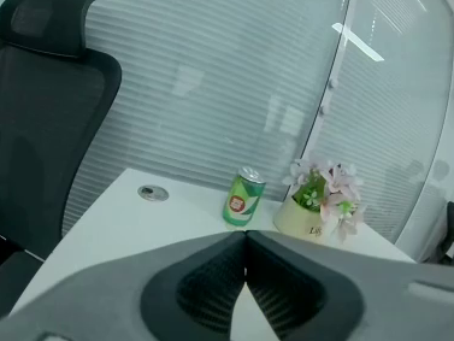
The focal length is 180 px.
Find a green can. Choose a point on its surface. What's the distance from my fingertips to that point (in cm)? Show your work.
Where the fingertips would meet: at (261, 229), depth ≈ 11.0 cm
Green can: at (248, 186), depth ≈ 33.6 cm
Ahead = object depth - fingertip depth = 33.6 - 11.0 = 22.6 cm
Right of the fingertips ≈ -0.9 cm
Down from the fingertips ≈ 2.3 cm
Total distance = √(ahead² + right² + down²) = √(22.6² + (-0.9)² + 2.3²) = 22.7 cm
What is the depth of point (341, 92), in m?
0.599
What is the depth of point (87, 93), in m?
0.290
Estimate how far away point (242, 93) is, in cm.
51.6
